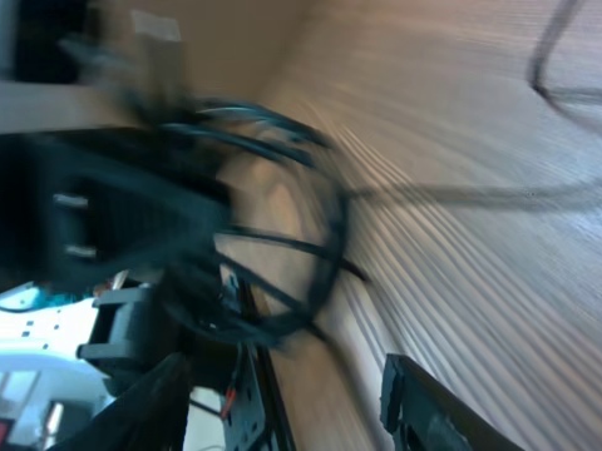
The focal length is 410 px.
- sensor-to-point <586, 155> distance: 23.0 centimeters
- point <267, 325> depth: 45.9 centimeters
- estimated 3D distance, point <74, 231> to point <167, 395>: 10.4 centimeters
